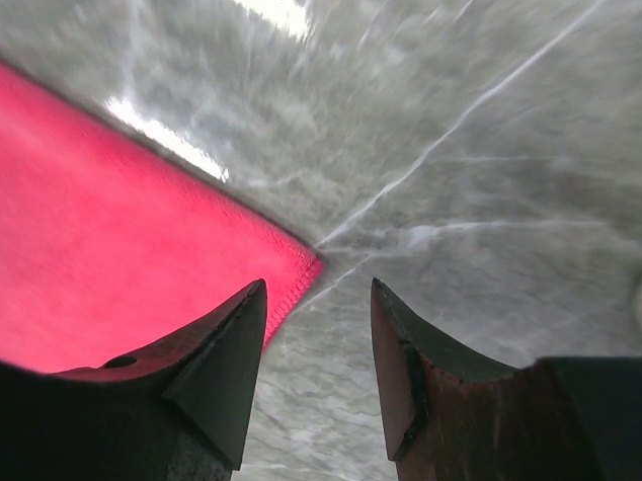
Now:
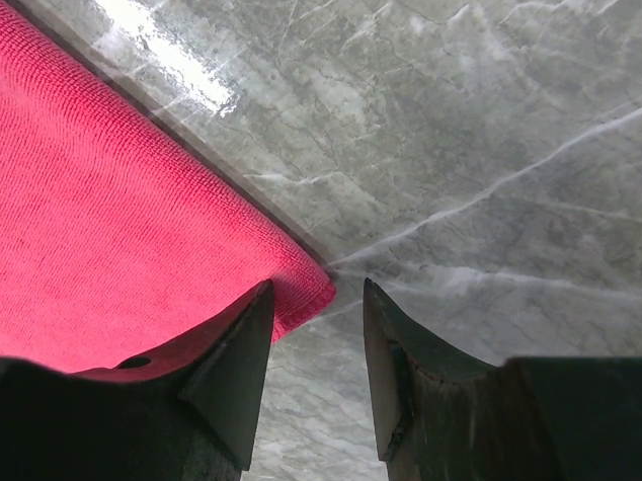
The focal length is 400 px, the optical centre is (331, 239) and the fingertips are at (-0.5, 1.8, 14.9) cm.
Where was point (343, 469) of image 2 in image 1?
[369, 445]
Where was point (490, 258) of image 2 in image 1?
[438, 214]
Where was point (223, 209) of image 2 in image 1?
[223, 214]
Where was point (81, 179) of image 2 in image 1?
[114, 212]
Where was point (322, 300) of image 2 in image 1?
[314, 278]
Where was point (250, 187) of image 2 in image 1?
[242, 195]
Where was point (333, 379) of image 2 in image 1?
[340, 352]
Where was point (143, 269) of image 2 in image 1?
[168, 279]
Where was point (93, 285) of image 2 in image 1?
[130, 301]
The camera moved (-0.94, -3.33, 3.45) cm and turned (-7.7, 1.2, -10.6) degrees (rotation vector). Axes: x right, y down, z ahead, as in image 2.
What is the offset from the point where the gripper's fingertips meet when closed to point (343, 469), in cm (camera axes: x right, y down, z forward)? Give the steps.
Same point in image 1: (369, 445)
Lens distortion: small
Without the rotation = (369, 445) rotated by (7.7, -1.2, 10.6) degrees = (327, 384)
Parallax in y = 384 − 469 = -85 px
Pixels from centre = 384 − 239 = 145 px
Depth = (focal length × move down − pixels from centre × move ahead) ÷ parallax = (400 × (-3.33) − 145 × 3.45) ÷ (-85) = (-1332 − 500.25) ÷ (-85) = -1832.25 ÷ (-85) = 21.6 cm
Right of the camera = (x − centre x) × depth ÷ focal length = (343 − 331) × 21.6 ÷ 400 = 0.6 cm
Down from the camera = (y − centre y) × depth ÷ focal length = (469 − 239) × 21.6 ÷ 400 = 12.4 cm
Offset = (right, down, depth) − fingertips = (0.6, 12.4, 21.6) − (-0.5, 1.8, 14.9) = (1.1, 10.6, 6.7) cm
If I closed now, would that point be between the fingertips? no
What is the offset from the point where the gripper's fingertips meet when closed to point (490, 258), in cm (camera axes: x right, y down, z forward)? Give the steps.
Same point in image 1: (438, 214)
Lens distortion: small
Without the rotation = (438, 214) rotated by (7.7, -1.2, 10.6) degrees = (438, 180)
Parallax in y = 180 − 258 = -78 px
Pixels from centre = 180 − 239 = -59 px
Depth = (focal length × move down − pixels from centre × move ahead) ÷ parallax = (400 × (-3.33) − (-59) × 3.45) ÷ (-78) = (-1332 − (-203.55)) ÷ (-78) = -1128.45 ÷ (-78) = 14.5 cm
Right of the camera = (x − centre x) × depth ÷ focal length = (490 − 331) × 14.5 ÷ 400 = 5.8 cm
Down from the camera = (y − centre y) × depth ÷ focal length = (258 − 239) × 14.5 ÷ 400 = 0.7 cm
Offset = (right, down, depth) − fingertips = (5.8, 0.7, 14.5) − (-0.5, 1.8, 14.9) = (6.3, -1.1, -0.4) cm
If I closed now, would that point be between the fingertips? no
